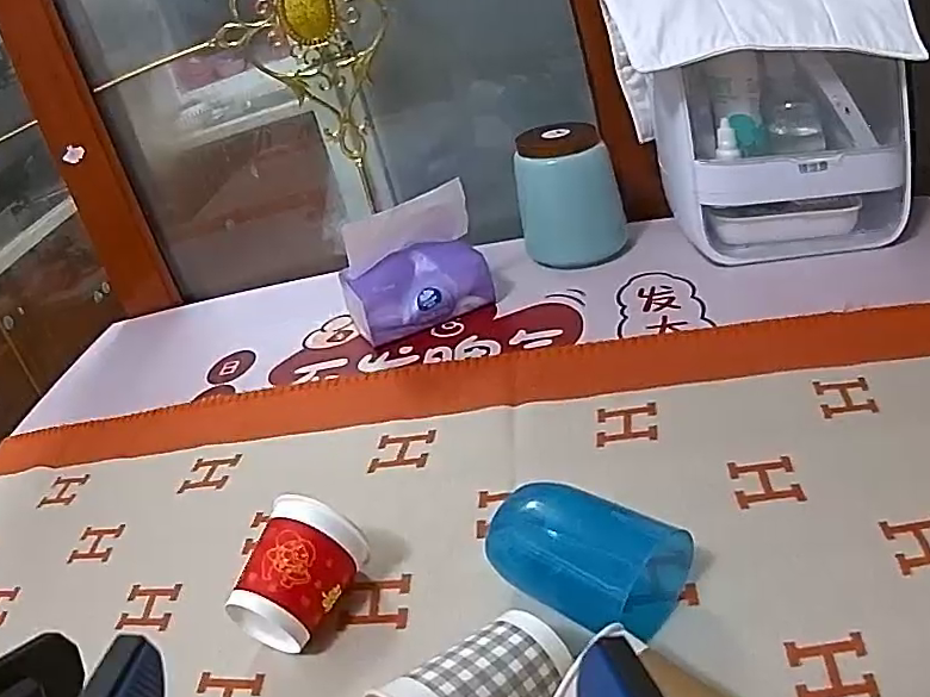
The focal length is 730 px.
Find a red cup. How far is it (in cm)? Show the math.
Position in the image: (303, 560)
Opposite edges: (252, 553), (338, 596)
Size in the image = √((338 - 252)² + (596 - 553)²) = 96 px
Actual size ≈ 5.7 cm
Distance = focal length × actual size / size in the image = 730 × 5.7 / 96 = 43.3 cm
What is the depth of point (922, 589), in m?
0.32
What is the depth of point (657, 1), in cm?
50.2
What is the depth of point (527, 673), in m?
0.32
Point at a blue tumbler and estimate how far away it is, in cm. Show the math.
Position in the image: (575, 549)
Opposite edges: (563, 614), (609, 500)
Size in the image = √((609 - 563)² + (614 - 500)²) = 123 px
Actual size ≈ 6.4 cm
Distance = focal length × actual size / size in the image = 730 × 6.4 / 123 = 38.0 cm
